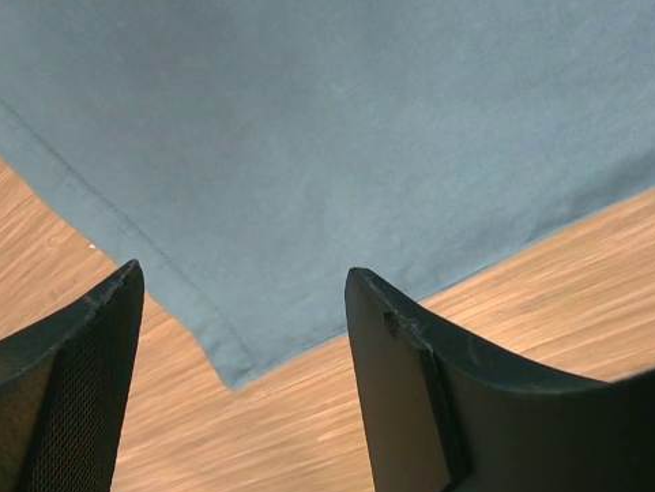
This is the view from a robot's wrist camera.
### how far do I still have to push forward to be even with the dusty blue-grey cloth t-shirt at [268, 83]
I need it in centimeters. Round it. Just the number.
8

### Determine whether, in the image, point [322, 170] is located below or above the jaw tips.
above

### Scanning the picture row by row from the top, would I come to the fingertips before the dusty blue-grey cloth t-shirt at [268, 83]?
no

